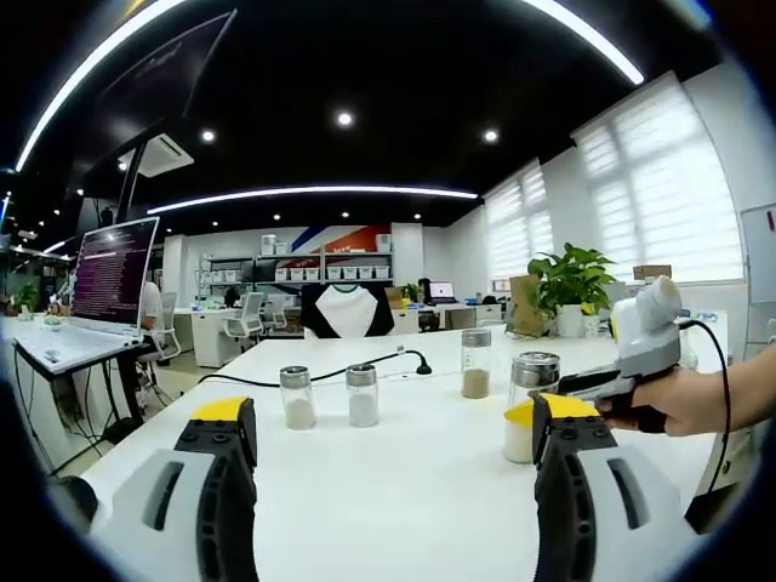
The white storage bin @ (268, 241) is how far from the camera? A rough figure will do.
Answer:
around 4732 millimetres
